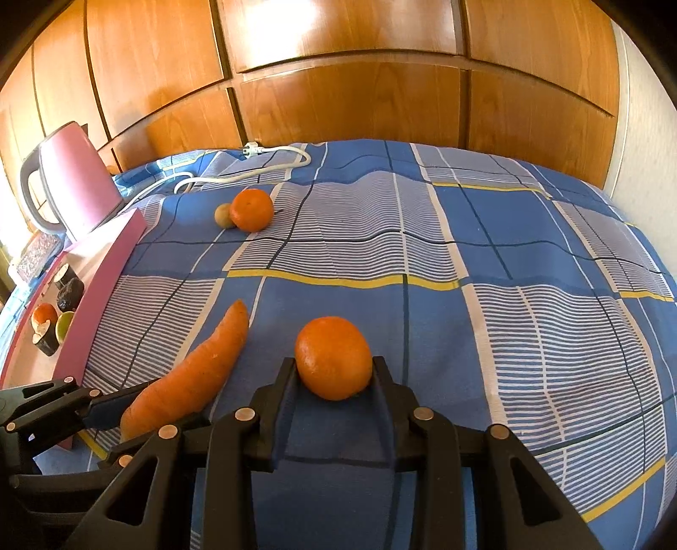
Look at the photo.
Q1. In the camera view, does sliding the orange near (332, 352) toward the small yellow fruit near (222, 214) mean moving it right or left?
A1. Left.

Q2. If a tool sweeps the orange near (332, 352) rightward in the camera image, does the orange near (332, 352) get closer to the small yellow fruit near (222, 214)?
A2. No.

